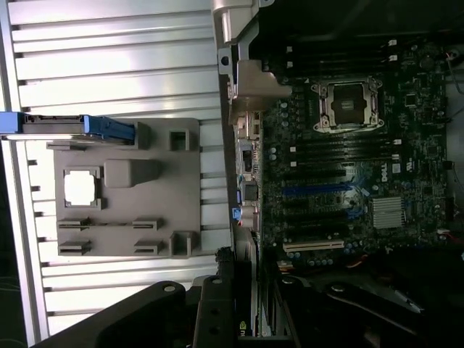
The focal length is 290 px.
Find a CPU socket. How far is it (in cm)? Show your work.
Location: (349, 101)
Endpoints: (320, 107), (377, 103)
Apparent size = √((377 - 320)² + (107 - 103)²) = 57 px
Physical size ≈ 8.3 cm
Depth = focal length · physical size / apparent size = 290 · 8.3 / 57 = 42.2 cm
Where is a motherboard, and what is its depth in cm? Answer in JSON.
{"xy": [353, 148], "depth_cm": 40.8}
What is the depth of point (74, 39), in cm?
41.9
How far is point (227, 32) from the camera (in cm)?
26.3
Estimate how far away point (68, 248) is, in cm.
40.7
